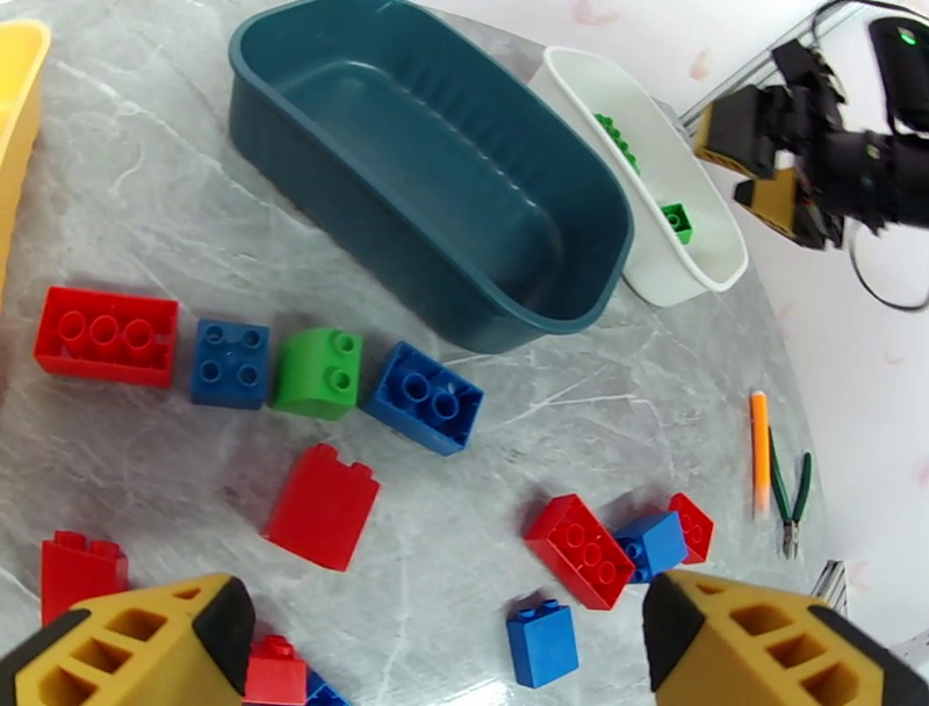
Query: To get the red lego near (108, 337) centred in the shot as soon as possible, should the camera turn left or right?
Result: left
Query: To wedge a folded napkin into the gap between the red lego near (108, 337) and the blue lego near (420, 398), which side of the red lego near (108, 337) should it go against, from the camera's view: left or right?
Result: right
